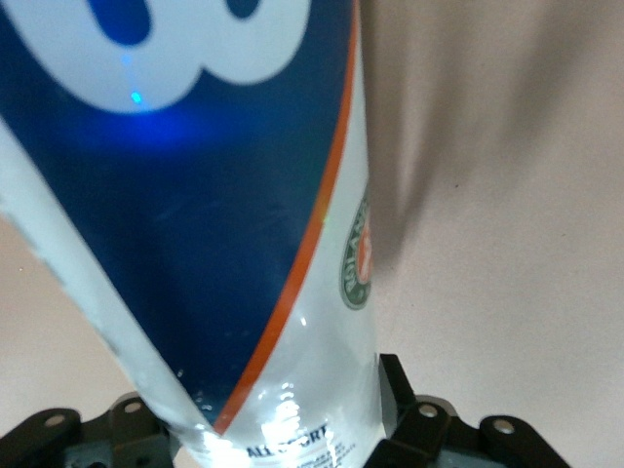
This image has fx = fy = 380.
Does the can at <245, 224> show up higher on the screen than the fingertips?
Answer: Yes.
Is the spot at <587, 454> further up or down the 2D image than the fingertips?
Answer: Down.
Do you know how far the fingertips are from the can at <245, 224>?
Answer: 4.4 inches.
